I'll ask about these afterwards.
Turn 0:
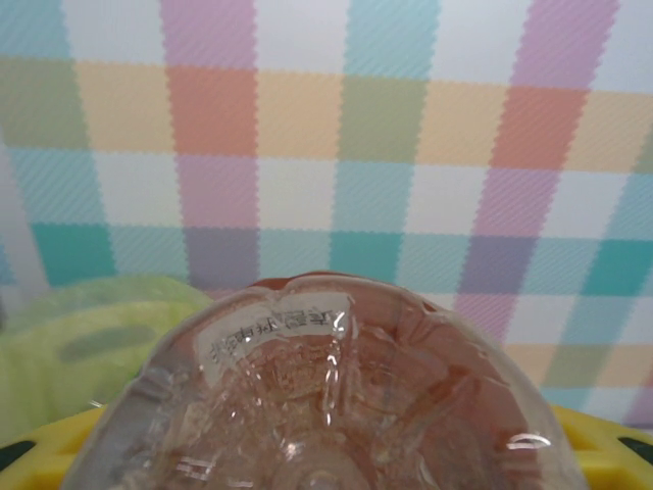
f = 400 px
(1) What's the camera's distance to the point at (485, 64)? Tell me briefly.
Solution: The camera is 40.4 cm from the point at (485, 64).
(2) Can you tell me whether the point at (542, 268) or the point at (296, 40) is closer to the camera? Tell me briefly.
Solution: The point at (296, 40) sits closer.
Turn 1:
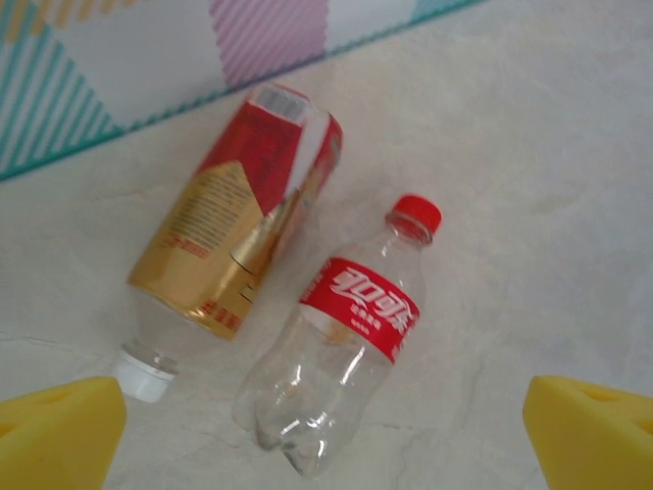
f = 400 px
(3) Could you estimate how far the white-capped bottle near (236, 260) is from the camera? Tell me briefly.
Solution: Depth: 19.9 cm.
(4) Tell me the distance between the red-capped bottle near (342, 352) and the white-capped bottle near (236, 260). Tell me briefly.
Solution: roughly 6.9 cm
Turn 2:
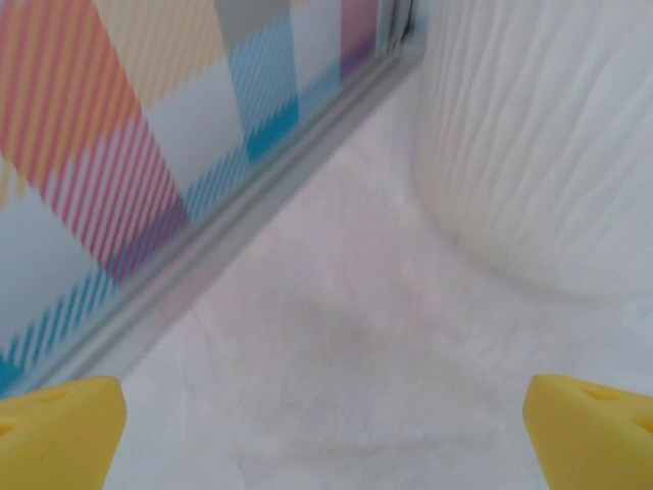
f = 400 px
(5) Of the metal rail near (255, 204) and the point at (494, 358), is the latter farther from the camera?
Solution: No
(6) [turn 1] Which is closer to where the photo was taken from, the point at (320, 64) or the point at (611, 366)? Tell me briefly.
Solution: Looks like the point at (611, 366).
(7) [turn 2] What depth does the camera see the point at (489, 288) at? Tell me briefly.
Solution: 27.0 cm, roughly.
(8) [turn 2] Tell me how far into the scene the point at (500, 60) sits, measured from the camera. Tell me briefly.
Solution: Maybe 17.9 cm.
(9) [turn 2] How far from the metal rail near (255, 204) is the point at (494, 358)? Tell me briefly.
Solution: About 21.5 cm, straight-line.
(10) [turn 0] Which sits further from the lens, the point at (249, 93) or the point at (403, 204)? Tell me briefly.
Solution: The point at (403, 204) is the more distant one.
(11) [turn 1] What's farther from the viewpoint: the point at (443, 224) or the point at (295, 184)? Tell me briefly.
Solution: the point at (443, 224)
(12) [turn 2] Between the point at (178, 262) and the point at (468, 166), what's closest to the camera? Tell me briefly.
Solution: It's the point at (468, 166).
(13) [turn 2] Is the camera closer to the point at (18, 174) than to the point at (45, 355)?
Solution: Yes
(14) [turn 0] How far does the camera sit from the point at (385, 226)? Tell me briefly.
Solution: The depth is 48.4 cm.
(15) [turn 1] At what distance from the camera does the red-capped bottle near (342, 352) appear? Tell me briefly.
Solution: That's 19.6 cm.
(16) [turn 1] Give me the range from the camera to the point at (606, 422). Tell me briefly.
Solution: Approximately 6.8 cm.
